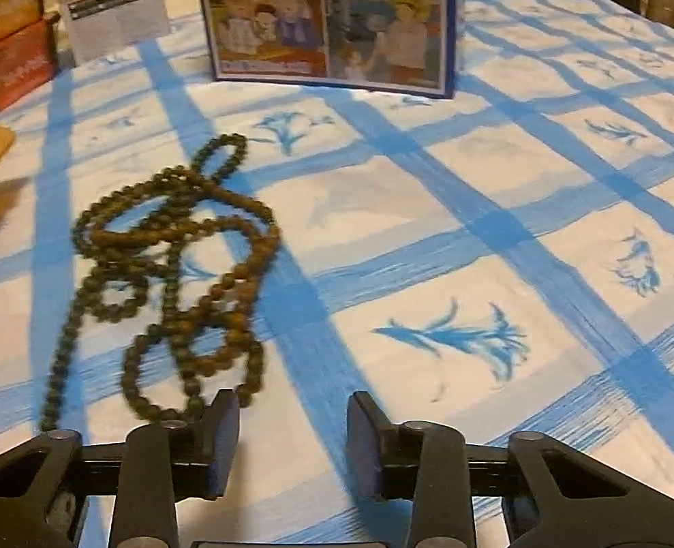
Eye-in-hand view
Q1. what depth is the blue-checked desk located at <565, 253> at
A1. about 251 mm

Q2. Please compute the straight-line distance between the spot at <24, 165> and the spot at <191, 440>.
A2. about 388 mm

